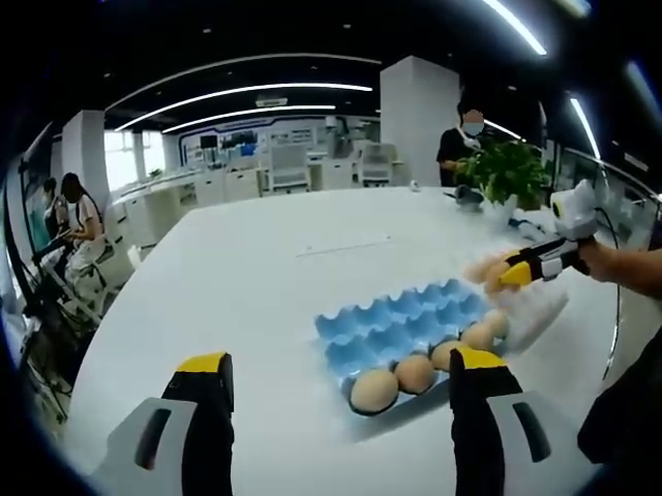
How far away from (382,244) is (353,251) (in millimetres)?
77

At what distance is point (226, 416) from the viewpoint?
0.198ft

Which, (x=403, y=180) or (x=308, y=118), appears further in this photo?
(x=308, y=118)

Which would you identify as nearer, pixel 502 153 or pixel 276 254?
pixel 276 254

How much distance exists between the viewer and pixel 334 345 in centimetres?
22.1

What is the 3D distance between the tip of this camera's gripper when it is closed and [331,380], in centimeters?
12.5

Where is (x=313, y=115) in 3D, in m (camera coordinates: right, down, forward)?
(-0.689, -3.985, 5.507)

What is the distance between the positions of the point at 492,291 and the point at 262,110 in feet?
22.18

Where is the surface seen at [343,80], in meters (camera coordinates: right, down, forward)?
(0.146, -3.929, 3.902)

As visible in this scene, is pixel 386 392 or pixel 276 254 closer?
pixel 386 392

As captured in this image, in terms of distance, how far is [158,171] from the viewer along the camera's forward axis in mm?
3785

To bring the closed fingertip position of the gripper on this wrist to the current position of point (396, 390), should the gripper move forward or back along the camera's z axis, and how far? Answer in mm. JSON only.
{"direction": "forward", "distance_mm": 35}

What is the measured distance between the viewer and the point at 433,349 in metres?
0.20

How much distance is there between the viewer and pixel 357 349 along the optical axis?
223mm

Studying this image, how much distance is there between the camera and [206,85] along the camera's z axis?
9.656 feet

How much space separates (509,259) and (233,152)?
4245 millimetres

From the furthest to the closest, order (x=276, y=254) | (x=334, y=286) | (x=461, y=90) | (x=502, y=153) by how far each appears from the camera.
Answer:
(x=461, y=90)
(x=502, y=153)
(x=276, y=254)
(x=334, y=286)

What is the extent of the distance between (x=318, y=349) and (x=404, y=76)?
3743 millimetres

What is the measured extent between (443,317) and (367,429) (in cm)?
17.3

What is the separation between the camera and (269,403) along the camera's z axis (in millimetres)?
180

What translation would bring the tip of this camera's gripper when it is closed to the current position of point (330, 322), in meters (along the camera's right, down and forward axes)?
(-0.006, 0.038, 0.139)

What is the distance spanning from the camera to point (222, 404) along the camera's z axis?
64 millimetres

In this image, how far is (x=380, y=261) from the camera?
435 millimetres

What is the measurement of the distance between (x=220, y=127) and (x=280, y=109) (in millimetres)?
1880

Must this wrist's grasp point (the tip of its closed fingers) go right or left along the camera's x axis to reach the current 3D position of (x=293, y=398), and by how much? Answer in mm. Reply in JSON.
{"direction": "left", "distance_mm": 43}

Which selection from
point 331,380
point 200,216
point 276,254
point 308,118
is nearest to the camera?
point 331,380

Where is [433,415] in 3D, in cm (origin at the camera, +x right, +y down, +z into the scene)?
(9.7, 16.6, 16.0)
